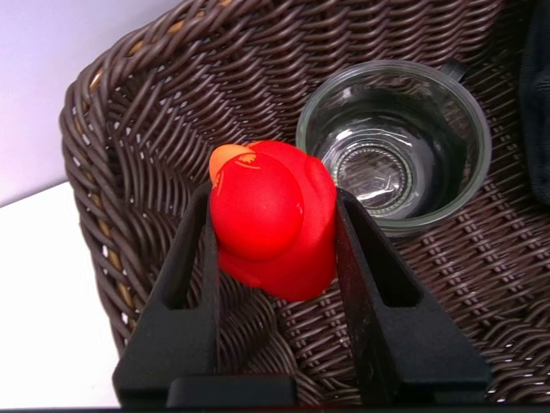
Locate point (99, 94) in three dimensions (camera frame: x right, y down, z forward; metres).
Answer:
(-0.063, -0.040, 0.128)

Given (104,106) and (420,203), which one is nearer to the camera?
(104,106)

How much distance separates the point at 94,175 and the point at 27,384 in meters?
0.17

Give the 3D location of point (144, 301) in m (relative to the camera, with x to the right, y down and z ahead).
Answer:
(-0.041, 0.029, 0.111)

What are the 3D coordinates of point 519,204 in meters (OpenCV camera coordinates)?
(0.124, -0.001, 0.198)

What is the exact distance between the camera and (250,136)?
0.678 ft

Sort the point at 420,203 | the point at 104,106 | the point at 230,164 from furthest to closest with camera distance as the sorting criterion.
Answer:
the point at 420,203, the point at 104,106, the point at 230,164

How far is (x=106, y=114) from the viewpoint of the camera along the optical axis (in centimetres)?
12.8

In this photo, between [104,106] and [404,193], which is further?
[404,193]

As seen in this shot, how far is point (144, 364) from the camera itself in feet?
0.21

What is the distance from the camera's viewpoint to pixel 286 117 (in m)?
0.20

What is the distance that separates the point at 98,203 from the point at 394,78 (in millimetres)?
136

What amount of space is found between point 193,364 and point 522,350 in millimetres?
156

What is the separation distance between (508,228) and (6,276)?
0.985 ft

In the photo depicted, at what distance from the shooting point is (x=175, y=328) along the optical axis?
7.1 cm

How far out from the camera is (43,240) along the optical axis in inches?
9.14

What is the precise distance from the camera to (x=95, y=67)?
0.430ft

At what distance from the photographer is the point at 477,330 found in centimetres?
18.5

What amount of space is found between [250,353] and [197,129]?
0.10 metres

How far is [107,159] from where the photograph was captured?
12.5cm

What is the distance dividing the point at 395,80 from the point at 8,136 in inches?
7.67

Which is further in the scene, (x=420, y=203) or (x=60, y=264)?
(x=60, y=264)

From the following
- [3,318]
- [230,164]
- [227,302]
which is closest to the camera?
[230,164]
